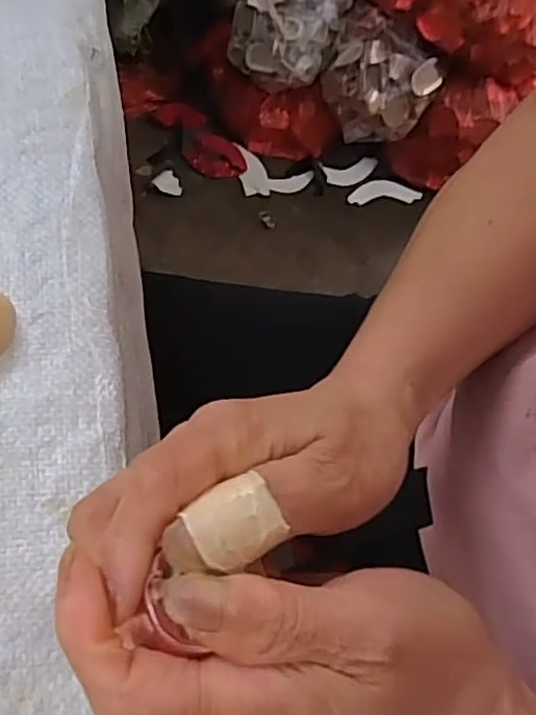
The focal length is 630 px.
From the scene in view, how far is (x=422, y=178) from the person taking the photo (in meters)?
1.28

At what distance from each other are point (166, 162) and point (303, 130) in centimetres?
25.9

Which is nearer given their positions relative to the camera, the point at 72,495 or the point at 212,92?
the point at 72,495

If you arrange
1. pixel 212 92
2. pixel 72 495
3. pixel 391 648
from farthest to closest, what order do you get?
pixel 212 92 → pixel 72 495 → pixel 391 648

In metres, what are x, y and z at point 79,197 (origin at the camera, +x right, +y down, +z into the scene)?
(-0.096, -0.076, 0.304)

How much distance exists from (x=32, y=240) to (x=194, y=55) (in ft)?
3.58

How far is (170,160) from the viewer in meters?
1.20

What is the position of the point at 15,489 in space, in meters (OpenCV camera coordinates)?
(-0.106, 0.055, 0.241)

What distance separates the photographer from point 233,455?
17.6 centimetres

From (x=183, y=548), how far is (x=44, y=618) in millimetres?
104

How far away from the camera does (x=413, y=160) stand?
1264 millimetres

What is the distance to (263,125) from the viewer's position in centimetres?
121.7

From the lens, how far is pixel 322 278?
3.880ft

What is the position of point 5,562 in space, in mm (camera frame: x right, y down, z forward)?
(-105, 82, 228)

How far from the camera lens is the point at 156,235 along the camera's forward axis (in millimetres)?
1138

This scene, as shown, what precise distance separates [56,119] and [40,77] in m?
0.03

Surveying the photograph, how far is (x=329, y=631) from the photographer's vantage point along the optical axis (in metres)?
0.15

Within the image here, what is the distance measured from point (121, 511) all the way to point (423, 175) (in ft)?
3.98

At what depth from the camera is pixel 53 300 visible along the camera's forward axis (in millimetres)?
280

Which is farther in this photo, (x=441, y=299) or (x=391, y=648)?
(x=441, y=299)

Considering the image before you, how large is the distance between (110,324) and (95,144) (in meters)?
0.10

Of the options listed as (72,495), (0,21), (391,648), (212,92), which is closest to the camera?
(391,648)
